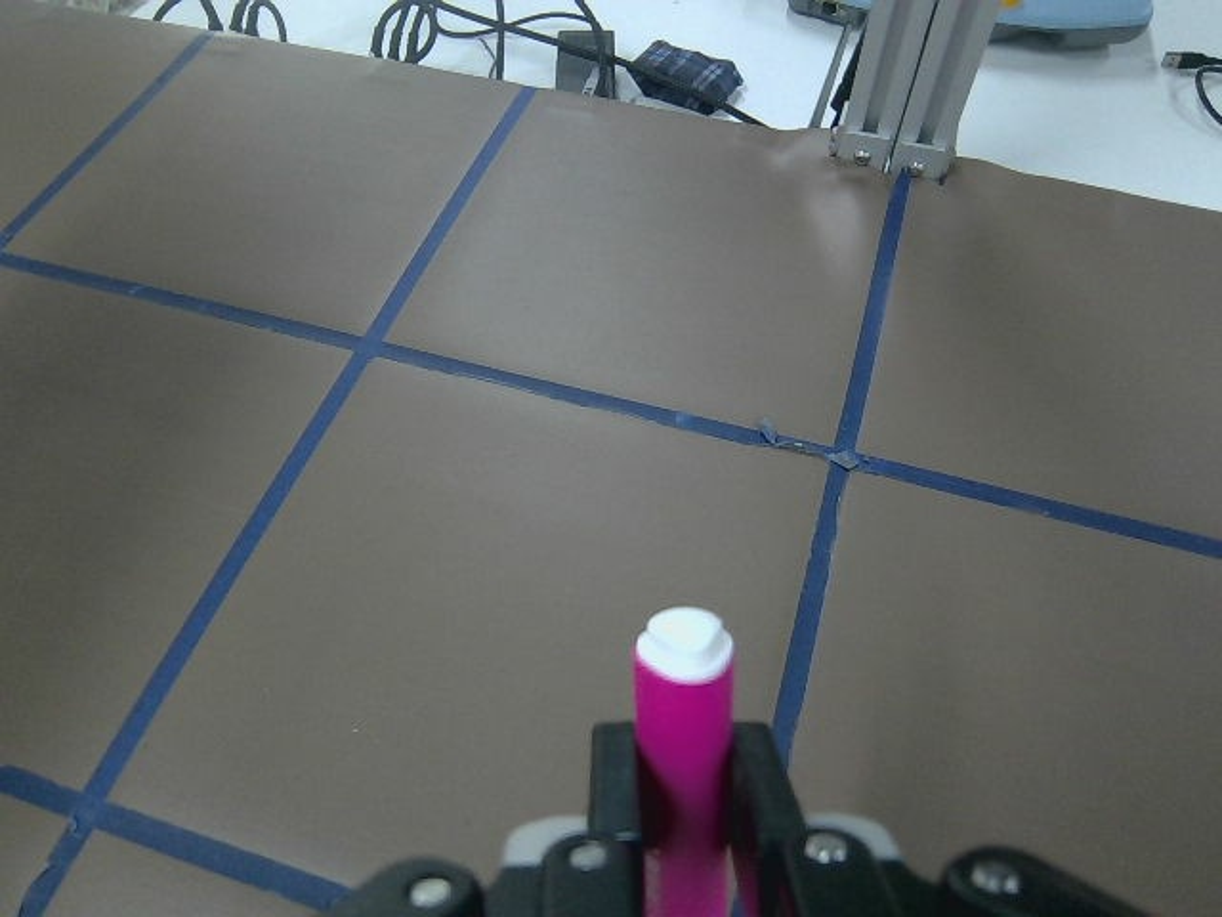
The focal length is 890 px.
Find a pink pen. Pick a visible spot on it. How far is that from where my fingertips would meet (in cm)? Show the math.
Where the fingertips would meet: at (680, 778), depth ~ 16.0 cm
Pink pen: at (684, 648), depth ~ 13.3 cm
Ahead = object depth - fingertip depth = 13.3 - 16.0 = -2.7 cm
Right of the fingertips ~ -0.1 cm
Down from the fingertips ~ -2.9 cm
Straight-line distance = sqrt(ahead**2 + right**2 + down**2) = sqrt((-2.7)**2 + (-0.1)**2 + (-2.9)**2) = 4.0 cm
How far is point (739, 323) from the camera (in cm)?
46.8
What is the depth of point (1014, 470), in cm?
41.5
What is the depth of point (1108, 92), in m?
0.703
